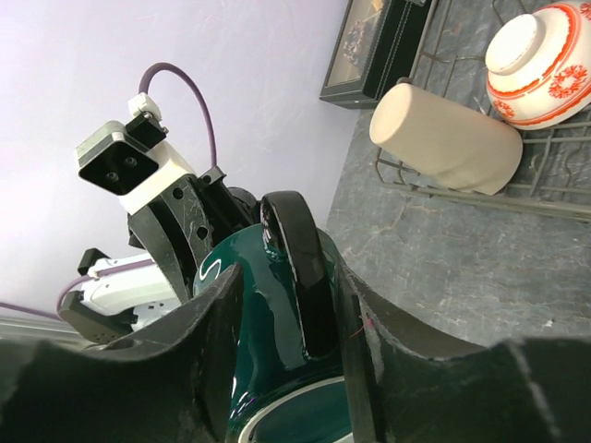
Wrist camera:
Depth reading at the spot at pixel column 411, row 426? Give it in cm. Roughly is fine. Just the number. 6
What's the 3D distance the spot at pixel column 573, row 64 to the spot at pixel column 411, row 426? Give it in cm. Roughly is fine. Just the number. 34
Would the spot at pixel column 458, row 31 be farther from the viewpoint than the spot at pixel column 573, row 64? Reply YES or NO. YES.
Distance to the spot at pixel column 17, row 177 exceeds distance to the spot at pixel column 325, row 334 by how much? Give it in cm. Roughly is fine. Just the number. 59
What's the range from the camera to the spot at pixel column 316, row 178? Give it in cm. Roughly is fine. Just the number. 87
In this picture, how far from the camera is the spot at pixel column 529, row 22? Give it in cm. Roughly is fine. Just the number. 30
